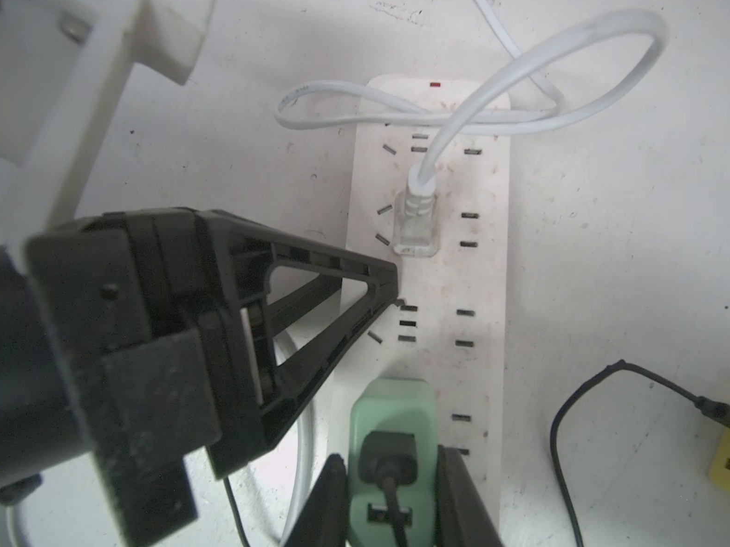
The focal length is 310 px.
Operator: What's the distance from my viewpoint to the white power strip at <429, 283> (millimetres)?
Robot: Depth: 154 millimetres.
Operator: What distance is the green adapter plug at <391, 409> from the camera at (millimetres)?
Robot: The depth is 84 millimetres.
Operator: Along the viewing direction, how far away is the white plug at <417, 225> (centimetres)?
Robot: Close to 14.4 centimetres.
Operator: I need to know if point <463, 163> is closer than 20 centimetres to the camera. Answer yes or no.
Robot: Yes
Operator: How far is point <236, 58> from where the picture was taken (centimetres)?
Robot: Roughly 19.8 centimetres.
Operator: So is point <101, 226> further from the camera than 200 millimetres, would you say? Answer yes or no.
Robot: No
